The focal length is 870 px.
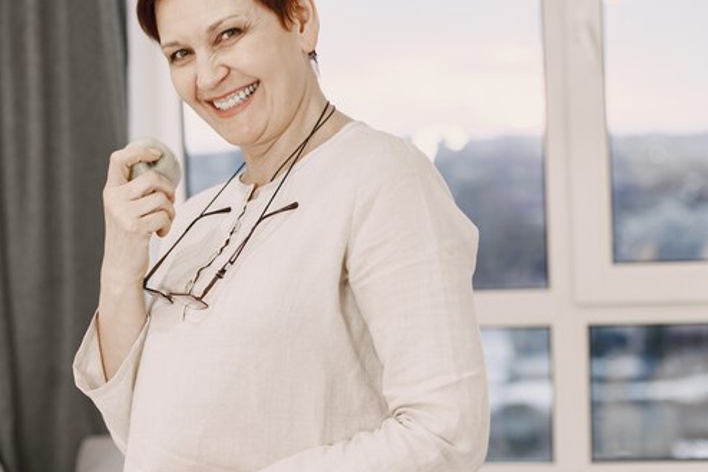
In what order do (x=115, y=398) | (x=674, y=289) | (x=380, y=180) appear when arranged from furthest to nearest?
1. (x=674, y=289)
2. (x=115, y=398)
3. (x=380, y=180)

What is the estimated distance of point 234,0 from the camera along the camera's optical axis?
1.02 metres

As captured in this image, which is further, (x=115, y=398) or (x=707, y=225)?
(x=707, y=225)

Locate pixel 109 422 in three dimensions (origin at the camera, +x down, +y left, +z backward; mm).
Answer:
(250, 329, -1179)

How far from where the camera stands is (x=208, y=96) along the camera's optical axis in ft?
3.54

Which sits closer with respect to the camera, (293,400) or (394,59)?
(293,400)

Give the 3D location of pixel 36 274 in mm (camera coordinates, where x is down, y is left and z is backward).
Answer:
(98, 807, -2219)

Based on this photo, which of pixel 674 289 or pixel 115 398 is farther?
pixel 674 289

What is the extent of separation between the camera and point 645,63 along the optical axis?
221 centimetres

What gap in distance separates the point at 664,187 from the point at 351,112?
0.83 m

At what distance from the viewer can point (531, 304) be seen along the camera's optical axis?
2.25 metres

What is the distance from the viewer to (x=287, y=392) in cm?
97

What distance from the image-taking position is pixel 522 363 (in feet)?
7.52

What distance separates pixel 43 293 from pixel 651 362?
5.18 ft

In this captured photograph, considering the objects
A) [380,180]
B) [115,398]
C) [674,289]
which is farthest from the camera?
[674,289]

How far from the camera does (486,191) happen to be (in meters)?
2.30

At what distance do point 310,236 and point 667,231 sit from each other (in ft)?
4.98

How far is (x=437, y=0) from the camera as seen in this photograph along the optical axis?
225 cm

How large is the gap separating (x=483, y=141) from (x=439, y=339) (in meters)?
1.46

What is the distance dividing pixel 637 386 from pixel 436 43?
104 centimetres

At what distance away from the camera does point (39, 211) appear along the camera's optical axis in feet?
7.23

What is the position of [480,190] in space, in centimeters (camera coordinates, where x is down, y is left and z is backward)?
(-12, -34, -230)

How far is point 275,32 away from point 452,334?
43 centimetres
